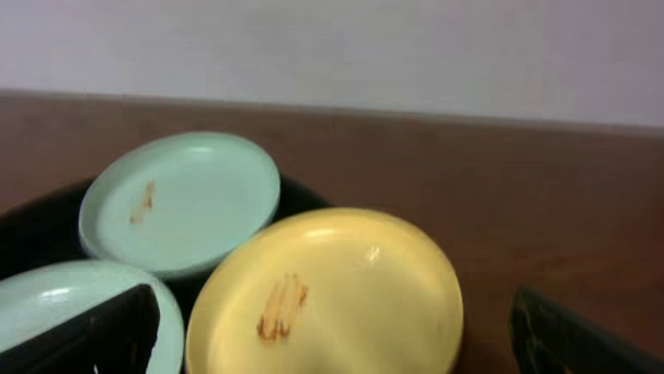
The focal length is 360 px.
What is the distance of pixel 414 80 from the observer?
0.588 metres

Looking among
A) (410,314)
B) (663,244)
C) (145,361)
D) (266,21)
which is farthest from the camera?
(266,21)

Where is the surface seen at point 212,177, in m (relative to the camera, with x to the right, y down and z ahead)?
(-0.141, -0.012, 0.417)

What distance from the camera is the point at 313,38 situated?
21.96 inches

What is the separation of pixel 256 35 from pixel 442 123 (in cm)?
34.2

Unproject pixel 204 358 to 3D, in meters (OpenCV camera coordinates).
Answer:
(-0.083, 0.111, 0.229)

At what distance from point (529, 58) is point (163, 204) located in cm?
56.8

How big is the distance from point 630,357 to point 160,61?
668 mm

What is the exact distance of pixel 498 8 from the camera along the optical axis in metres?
0.520

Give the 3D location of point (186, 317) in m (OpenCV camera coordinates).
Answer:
(-0.117, 0.105, 0.284)

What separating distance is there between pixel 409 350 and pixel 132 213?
309mm

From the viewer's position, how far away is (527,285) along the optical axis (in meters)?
0.319

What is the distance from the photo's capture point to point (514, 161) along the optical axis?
1.679ft

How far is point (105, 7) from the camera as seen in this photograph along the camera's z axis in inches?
21.25

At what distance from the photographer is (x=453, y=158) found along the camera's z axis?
20.35 inches

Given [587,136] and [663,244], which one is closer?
[663,244]

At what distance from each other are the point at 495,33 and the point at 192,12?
1.525 feet

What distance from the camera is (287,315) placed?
27.0cm

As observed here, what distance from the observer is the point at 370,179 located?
1.539 ft

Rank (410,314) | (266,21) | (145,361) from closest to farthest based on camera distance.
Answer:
(145,361), (410,314), (266,21)

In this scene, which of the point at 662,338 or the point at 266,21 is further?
the point at 266,21

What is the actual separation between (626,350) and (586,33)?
624 millimetres
